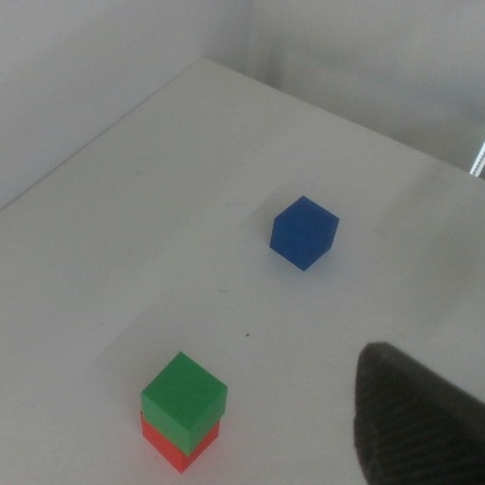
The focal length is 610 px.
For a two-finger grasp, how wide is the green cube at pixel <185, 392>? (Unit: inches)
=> ~2.4 inches
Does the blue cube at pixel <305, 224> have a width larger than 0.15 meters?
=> no
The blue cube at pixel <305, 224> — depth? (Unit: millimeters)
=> ~666 millimeters
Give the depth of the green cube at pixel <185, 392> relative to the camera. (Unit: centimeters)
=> ~48.5 centimeters
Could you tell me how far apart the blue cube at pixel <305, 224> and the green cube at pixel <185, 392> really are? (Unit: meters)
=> ~0.267 meters
